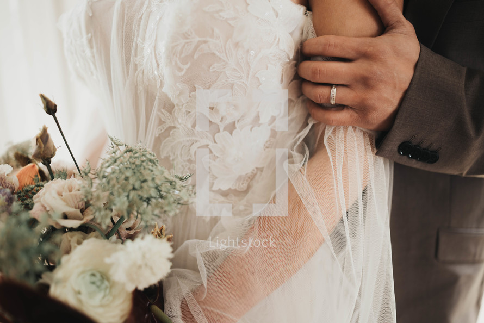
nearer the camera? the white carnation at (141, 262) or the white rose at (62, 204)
the white carnation
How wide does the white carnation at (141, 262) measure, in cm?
4.7 cm
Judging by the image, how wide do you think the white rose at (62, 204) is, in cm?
5.2 cm
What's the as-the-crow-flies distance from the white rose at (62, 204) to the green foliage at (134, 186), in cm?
7.0 cm
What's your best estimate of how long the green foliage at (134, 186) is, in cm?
8.8 cm
